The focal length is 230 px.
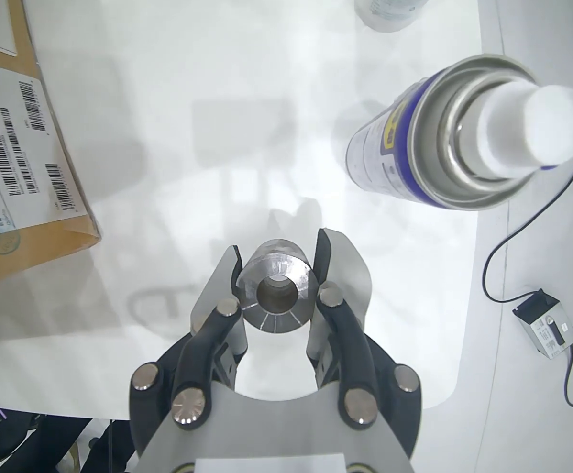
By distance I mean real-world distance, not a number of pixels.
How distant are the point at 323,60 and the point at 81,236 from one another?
0.209 meters

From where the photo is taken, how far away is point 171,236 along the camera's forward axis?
0.179 m

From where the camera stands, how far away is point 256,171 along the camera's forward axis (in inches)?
6.29

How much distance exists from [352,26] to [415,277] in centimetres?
17.3

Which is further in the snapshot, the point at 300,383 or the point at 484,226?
the point at 484,226

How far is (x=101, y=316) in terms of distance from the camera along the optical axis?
0.681 ft

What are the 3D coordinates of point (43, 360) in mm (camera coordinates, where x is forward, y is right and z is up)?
(231, -265, -136)

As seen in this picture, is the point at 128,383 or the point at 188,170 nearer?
the point at 188,170

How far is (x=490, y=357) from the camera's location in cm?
84.1

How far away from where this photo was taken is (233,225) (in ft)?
0.566

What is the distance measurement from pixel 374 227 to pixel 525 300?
1.032 m

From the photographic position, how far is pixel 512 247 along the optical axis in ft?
2.390

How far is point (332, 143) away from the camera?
151 millimetres

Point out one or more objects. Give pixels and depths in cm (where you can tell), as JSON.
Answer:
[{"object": "metal cylinder", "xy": [278, 291]}, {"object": "table", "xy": [225, 127], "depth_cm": 15.3}]

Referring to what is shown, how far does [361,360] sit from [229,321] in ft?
0.142

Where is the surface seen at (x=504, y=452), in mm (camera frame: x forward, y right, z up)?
(1014, 1098, -1082)

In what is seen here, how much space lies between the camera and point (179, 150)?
0.521ft

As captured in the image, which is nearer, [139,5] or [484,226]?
[139,5]
